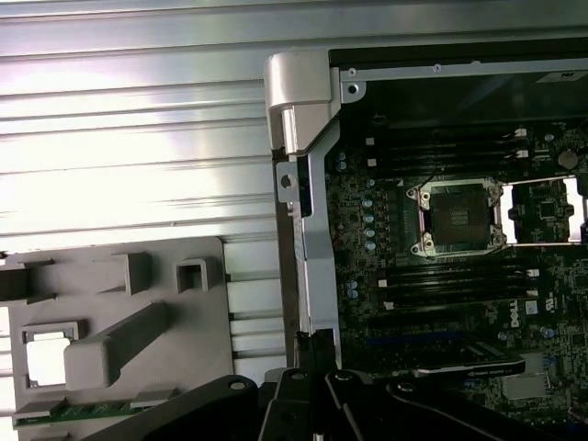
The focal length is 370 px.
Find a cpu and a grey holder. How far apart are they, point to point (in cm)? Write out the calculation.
Cpu: pixel (46, 359), depth ≈ 34.7 cm
Grey holder: pixel (139, 275), depth ≈ 34.6 cm
Offset in the image plane ≈ 12.3 cm
Depth offset = 34.7 - 34.6 = 0.1 cm
Total distance = √(offset in the image plane² + depth offset²) = √(12.3² + 0.1²) = 12.3 cm
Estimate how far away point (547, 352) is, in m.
0.361
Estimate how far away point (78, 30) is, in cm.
37.1
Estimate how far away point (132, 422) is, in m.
0.085
